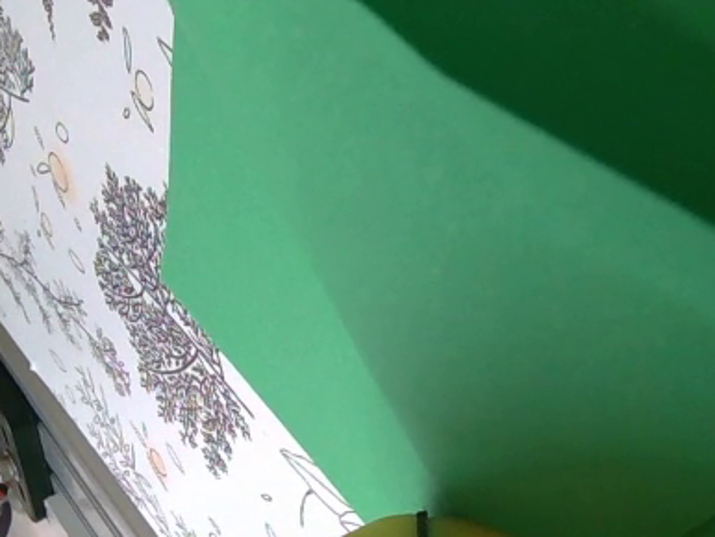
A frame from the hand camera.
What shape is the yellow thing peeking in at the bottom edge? The part that shows has a rounded, curved top edge.
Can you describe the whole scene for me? A large green sheet-like surface fills most of the view, with darker green shading toward the upper right. On the left is a white surface printed with line drawings of leafy plants and small ovals, and beyond it in the lower left corner are some grey and dark parts. A rounded yellow thing with a small dark mark pokes in at the bottom.
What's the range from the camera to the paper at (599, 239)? 2.2 inches.
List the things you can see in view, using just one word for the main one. Paper
